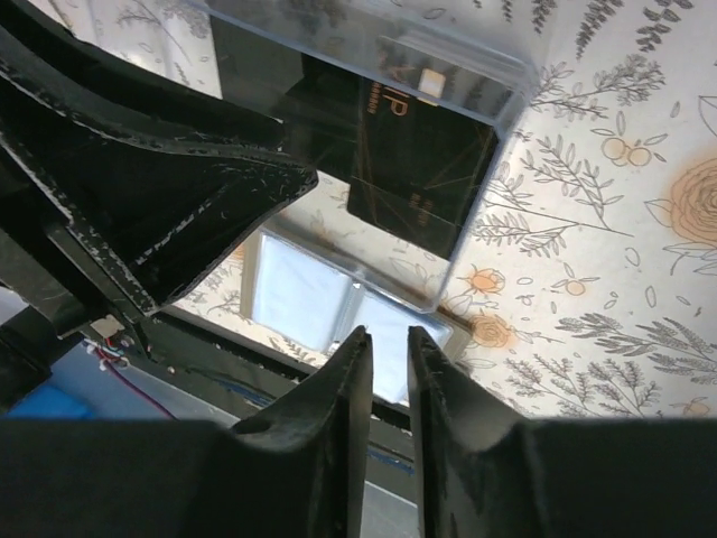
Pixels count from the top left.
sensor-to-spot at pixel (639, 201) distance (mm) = 199
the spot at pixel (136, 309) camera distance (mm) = 165
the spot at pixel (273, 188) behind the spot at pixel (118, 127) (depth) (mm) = 53
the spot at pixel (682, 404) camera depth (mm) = 252
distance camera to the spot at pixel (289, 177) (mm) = 185
